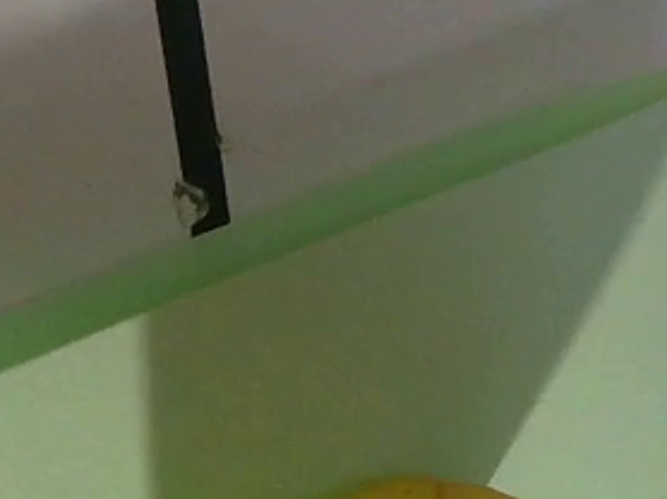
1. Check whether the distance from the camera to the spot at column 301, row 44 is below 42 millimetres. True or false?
False.
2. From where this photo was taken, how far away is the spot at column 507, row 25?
Around 102 millimetres.
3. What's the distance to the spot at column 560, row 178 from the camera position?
Around 107 millimetres.
